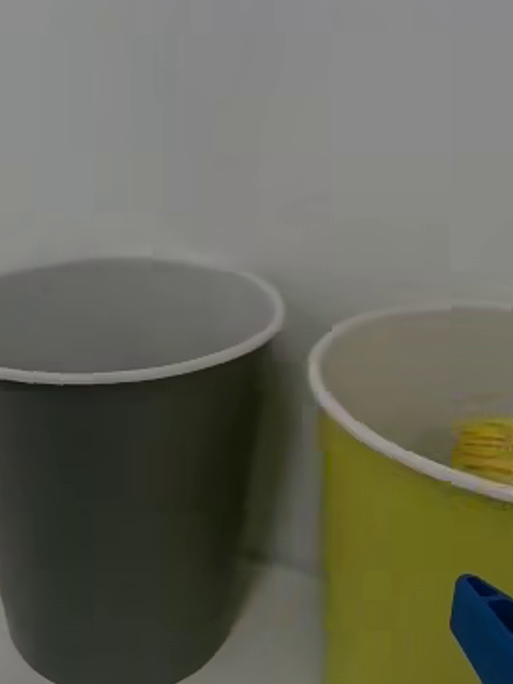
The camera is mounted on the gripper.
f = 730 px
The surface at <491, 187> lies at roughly 41 centimeters from the camera.
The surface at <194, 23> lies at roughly 45 centimeters from the camera.
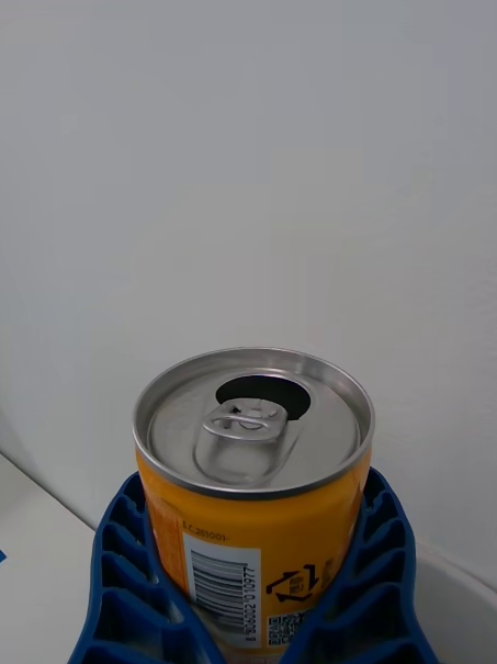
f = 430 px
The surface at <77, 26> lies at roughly 22 centimeters from the camera.
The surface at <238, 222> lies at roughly 20 centimeters from the camera.
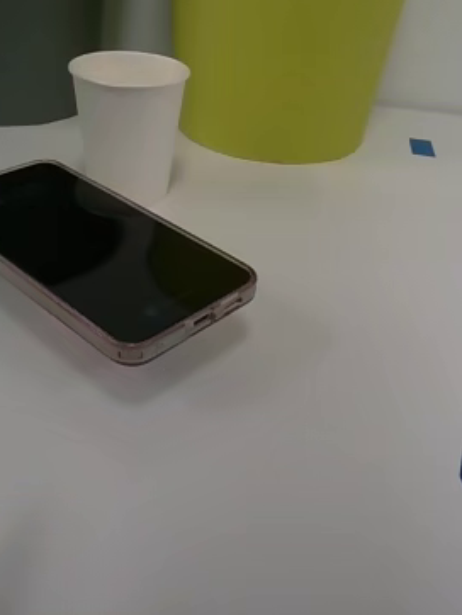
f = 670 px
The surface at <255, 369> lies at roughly 30 centimeters from the camera.
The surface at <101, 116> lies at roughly 38 centimeters from the camera.
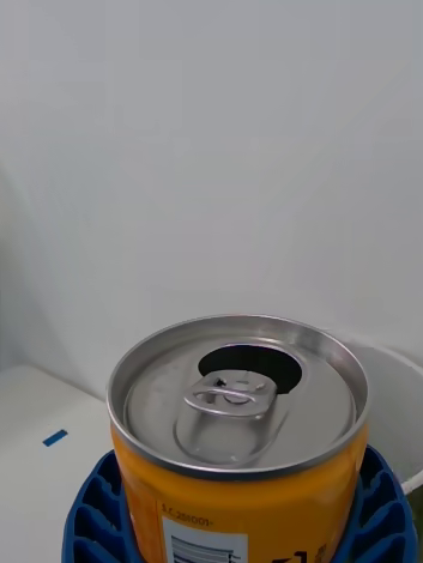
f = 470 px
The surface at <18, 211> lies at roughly 75 centimeters from the camera.
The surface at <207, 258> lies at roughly 50 centimeters from the camera.
